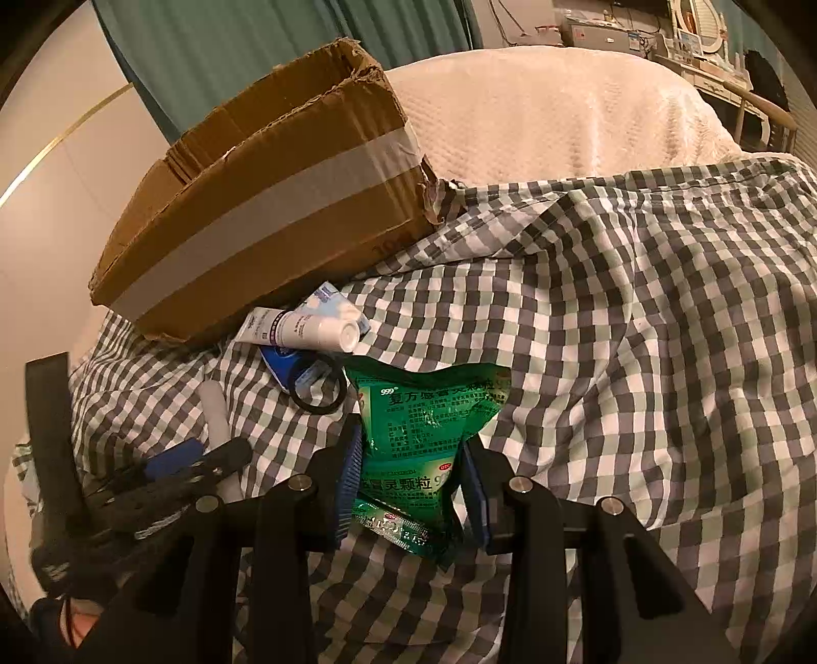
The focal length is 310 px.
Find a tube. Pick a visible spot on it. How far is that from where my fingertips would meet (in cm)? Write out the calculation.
Where the fingertips would meet: pixel (410, 428), depth ≈ 12.9 cm
Tube: pixel (265, 326), depth ≈ 21.0 cm
Forward = object depth − fingertip depth = 21.0 − 12.9 = 8.1 cm
Right of the fingertips ≈ -10.4 cm
Down from the fingertips ≈ -4.8 cm
Distance = √(forward² + right² + down²) = √(8.1² + (-10.4)² + (-4.8)²) = 14.0 cm
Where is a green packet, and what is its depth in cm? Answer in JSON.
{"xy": [418, 418], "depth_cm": 10.6}
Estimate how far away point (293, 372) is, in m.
0.196
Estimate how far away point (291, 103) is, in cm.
26.9
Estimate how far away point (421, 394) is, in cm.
10.9
